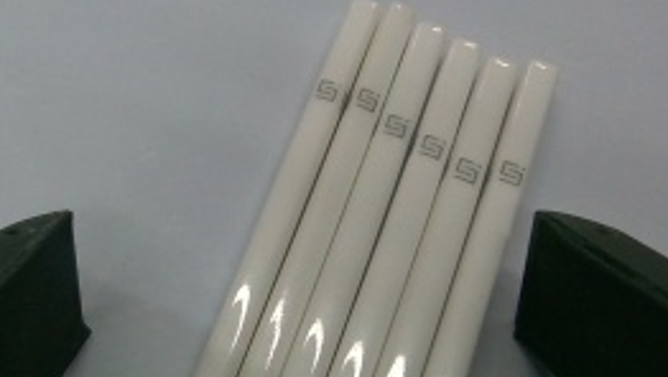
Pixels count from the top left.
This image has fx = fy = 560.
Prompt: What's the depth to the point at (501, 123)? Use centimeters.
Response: 12.0 centimeters.

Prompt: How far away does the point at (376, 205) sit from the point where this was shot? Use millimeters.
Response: Maybe 107 millimeters.

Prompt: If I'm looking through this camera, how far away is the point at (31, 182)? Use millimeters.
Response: Looks like 107 millimeters.

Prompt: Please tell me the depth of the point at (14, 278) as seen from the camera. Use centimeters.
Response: Roughly 6.3 centimeters.

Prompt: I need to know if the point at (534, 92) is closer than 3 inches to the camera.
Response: no

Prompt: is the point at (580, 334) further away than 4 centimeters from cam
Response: yes

